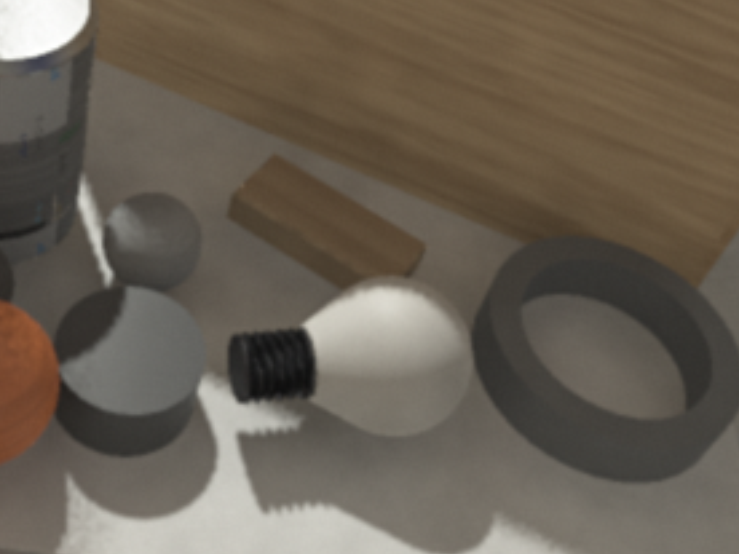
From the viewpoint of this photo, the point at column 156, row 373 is 402 mm away.
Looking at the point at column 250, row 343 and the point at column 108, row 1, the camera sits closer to the point at column 250, row 343.
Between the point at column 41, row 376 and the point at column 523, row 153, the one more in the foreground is the point at column 41, row 376.
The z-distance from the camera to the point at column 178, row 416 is 406 mm.
